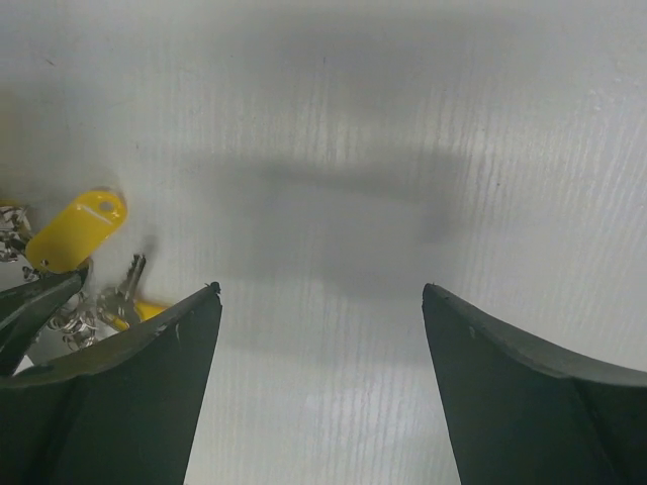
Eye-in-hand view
- Were the photo printed and hung upside down on a wall, which of the silver key at <115, 302> or the yellow tag at <95, 214> would be seen nearer the ceiling? Answer in JSON.
- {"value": "the silver key"}
- In a y-up frame laid over the photo, is the y component of the offset vector from the silver key at <115, 302> toward the yellow tag at <95, 214> negative or positive? Answer in JSON.
- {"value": "positive"}
- If you stood in front of the camera looking at it, would the yellow tag at <95, 214> be on your left? Answer in JSON.
- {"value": "no"}
- If I flick the yellow tag at <95, 214> sideways toward whichever left-or-right border of the image is closest, does it go left or right? Answer in JSON.
- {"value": "left"}
